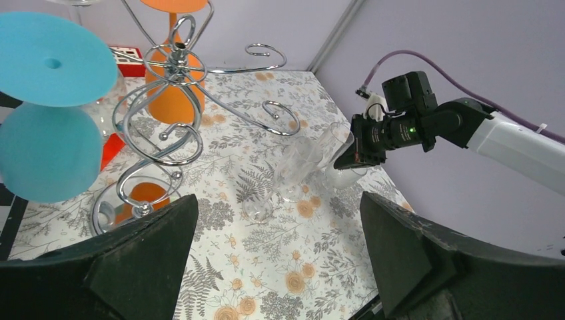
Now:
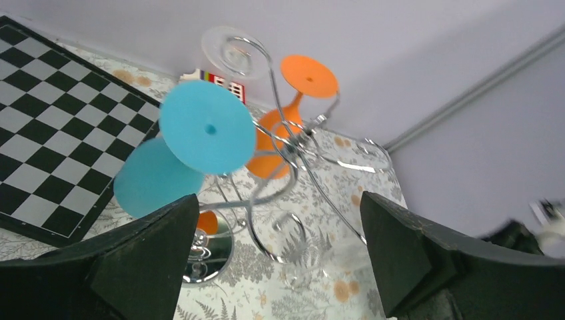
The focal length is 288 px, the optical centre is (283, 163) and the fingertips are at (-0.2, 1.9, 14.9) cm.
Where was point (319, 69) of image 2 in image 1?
out of view
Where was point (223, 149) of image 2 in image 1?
[79, 79]
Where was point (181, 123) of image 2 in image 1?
[13, 65]
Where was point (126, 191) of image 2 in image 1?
[13, 177]
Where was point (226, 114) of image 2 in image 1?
[67, 44]
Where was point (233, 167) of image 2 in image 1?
[99, 93]
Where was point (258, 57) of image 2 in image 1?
out of view
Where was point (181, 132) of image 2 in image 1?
[17, 74]
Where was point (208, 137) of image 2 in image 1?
[54, 71]
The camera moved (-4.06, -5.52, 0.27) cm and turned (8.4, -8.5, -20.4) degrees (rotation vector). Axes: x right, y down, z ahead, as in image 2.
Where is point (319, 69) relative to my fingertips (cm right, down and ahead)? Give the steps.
Same point in image 1: out of view, so can't triangulate
Depth: about 35.6 cm
Right of the camera = (x - centre x) * depth / focal length = (319 - 283) * 35.6 / 288 = 4.5 cm
Down from the camera = (y - centre y) * depth / focal length = (69 - 163) * 35.6 / 288 = -11.6 cm
From the fingertips = (right, down, depth) - fingertips = (4.5, -11.6, 35.6) - (-0.2, 1.9, 14.9) = (4.7, -13.5, 20.7) cm
Would the fingertips close on that exact spot? no
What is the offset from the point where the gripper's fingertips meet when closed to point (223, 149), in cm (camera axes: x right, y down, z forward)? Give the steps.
Same point in image 1: (79, 79)
Lens distortion: small
Without the rotation = (79, 79) rotated by (-8.4, 8.5, 20.4) degrees = (173, 77)
Disparity in y = 77 - 149 = -72 px
Pixels from centre = 77 - 163 = -86 px
Depth = (focal length * move down - pixels from centre * move ahead) / disparity = (288 * (-5.52) - (-86) * 0.27) / (-72) = (-1589.76 - (-23.22)) / (-72) = -1566.54 / (-72) = 21.8 cm
Right of the camera = (x - centre x) * depth / focal length = (223 - 283) * 21.8 / 288 = -4.5 cm
Down from the camera = (y - centre y) * depth / focal length = (149 - 163) * 21.8 / 288 = -1.1 cm
From the fingertips = (right, down, depth) - fingertips = (-4.5, -1.1, 21.8) - (-0.2, 1.9, 14.9) = (-4.3, -3.0, 6.9) cm
Would the fingertips close on that exact spot? no
